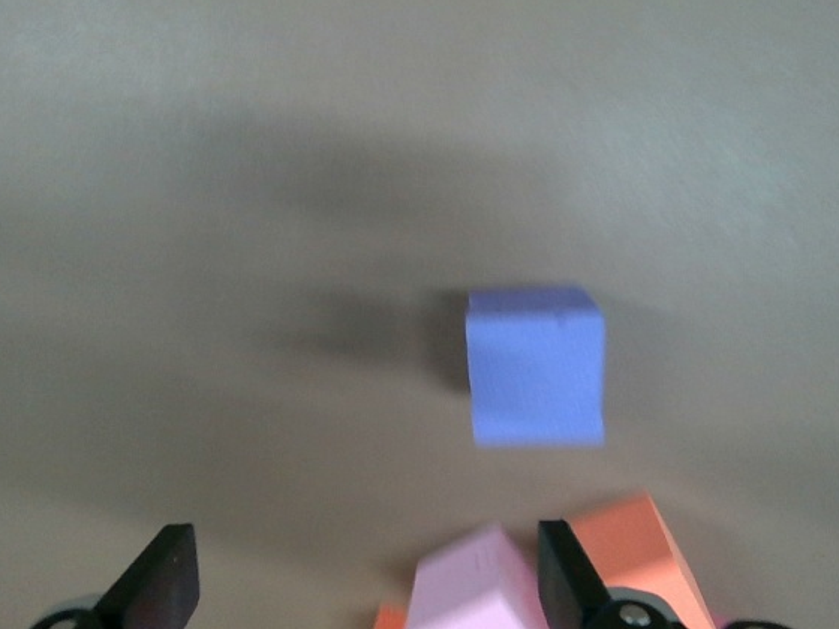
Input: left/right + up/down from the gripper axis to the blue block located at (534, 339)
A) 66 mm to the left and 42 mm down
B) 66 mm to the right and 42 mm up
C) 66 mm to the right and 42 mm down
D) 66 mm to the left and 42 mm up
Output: B
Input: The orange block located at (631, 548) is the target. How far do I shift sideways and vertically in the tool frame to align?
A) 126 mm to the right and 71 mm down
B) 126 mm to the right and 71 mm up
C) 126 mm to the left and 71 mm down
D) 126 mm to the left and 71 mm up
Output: A
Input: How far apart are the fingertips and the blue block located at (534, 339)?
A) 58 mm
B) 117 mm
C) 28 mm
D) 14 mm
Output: B
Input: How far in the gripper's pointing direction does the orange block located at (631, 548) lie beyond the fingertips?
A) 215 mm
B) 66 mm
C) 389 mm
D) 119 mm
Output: D
